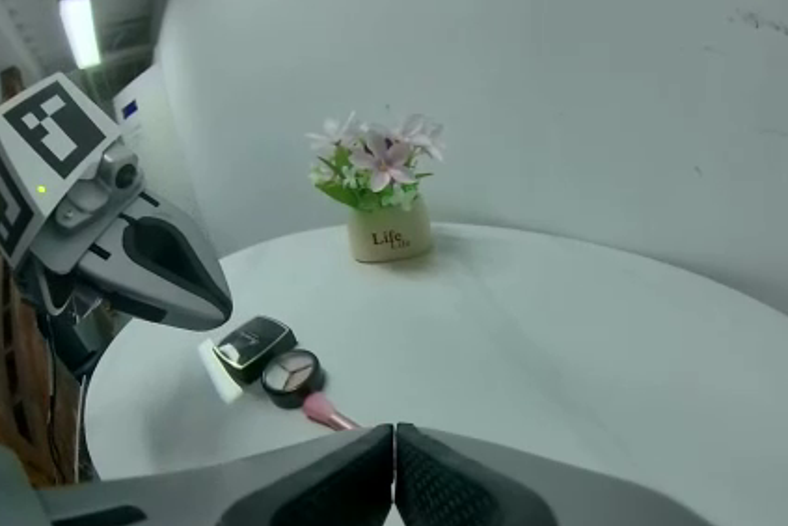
Give your best guess for how wide the round compact is.
Answer:
1.8 in.
Check which of the flower pot and the round compact is farther from the camera.
Answer:
The flower pot.
